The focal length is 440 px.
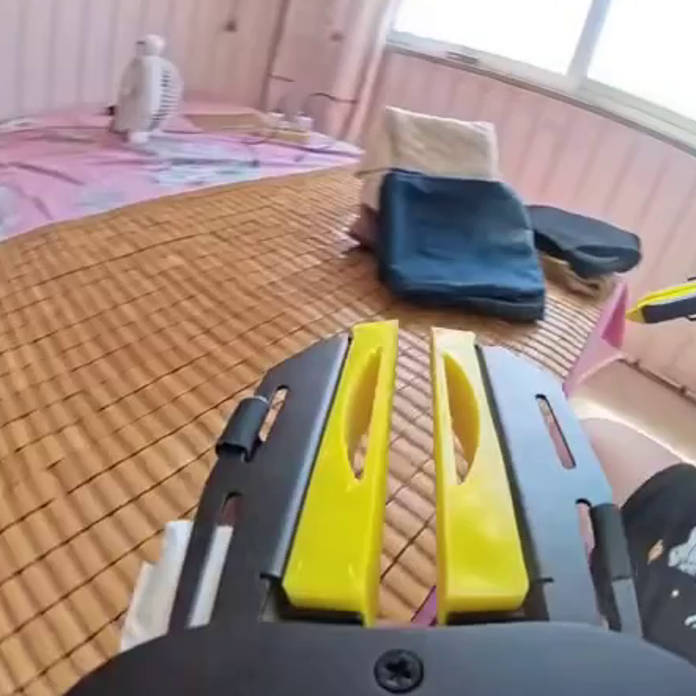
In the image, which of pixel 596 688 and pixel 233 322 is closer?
pixel 596 688

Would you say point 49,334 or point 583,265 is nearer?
point 49,334

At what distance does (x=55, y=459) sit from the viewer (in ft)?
1.252

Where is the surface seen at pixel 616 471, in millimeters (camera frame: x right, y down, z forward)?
(295, 144, 428)

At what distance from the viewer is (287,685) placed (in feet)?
0.154

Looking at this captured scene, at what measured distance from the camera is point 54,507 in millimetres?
342

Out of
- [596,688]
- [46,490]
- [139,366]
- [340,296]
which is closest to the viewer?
[596,688]

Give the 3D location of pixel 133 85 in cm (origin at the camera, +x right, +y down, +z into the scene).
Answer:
(-65.4, -74.1, 109.3)

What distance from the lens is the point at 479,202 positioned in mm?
717

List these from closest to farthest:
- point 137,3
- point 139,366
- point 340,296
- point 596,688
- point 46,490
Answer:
1. point 596,688
2. point 46,490
3. point 139,366
4. point 340,296
5. point 137,3

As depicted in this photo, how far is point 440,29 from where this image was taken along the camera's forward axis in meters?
1.777

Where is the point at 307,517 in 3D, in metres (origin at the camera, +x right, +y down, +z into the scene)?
(-0.007, 0.029, 0.075)

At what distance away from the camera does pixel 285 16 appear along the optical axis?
180.2 cm

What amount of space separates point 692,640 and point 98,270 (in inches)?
32.80

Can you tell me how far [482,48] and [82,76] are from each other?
1759 mm

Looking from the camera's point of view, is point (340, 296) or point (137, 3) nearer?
point (340, 296)

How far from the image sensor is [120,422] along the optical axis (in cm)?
43.6

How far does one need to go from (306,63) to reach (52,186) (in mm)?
1474

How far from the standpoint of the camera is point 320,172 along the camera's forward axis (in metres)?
1.192

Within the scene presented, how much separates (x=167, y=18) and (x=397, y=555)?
7.072ft

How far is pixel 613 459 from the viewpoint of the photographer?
44.5cm

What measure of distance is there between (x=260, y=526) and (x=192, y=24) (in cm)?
225.0

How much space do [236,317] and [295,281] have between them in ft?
0.450
